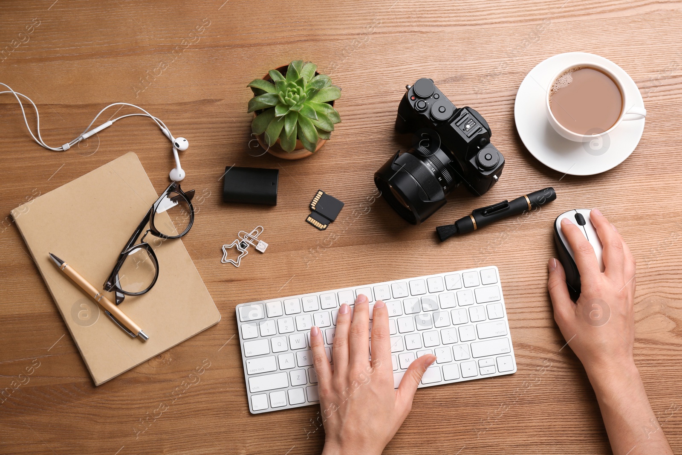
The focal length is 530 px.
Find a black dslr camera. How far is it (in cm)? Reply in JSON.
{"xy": [437, 153], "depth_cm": 53.2}
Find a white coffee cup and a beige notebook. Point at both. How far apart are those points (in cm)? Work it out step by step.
White coffee cup: pixel (623, 110), depth ≈ 53.5 cm
Beige notebook: pixel (95, 253), depth ≈ 54.4 cm
Difference across the image ≈ 55.3 cm
Depth difference = 54.4 − 53.5 = 0.9 cm
Total distance = √(difference across the image² + depth difference²) = √(55.3² + 0.9²) = 55.3 cm
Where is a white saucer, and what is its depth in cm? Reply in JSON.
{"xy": [565, 147], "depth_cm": 55.8}
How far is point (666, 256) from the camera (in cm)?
56.6
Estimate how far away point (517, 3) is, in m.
0.584
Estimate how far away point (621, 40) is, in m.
0.584
